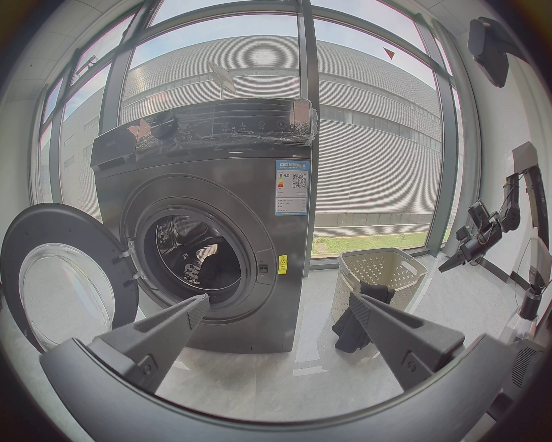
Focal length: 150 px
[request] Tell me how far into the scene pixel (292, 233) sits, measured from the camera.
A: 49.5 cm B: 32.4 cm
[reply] B
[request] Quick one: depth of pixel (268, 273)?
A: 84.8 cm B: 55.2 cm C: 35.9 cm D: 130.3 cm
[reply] C
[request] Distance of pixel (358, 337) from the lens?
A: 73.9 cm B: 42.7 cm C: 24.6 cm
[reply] B
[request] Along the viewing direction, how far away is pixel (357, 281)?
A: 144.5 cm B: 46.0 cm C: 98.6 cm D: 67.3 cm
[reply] B
